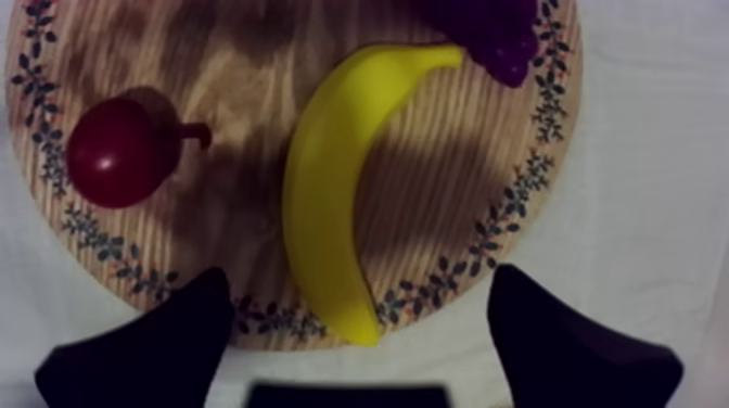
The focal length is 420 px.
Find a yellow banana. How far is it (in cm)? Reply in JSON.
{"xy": [325, 185], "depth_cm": 16.8}
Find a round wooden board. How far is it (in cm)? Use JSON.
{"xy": [434, 185], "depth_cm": 20.9}
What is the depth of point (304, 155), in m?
0.164
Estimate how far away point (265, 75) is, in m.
0.184
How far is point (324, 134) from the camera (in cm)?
16.4
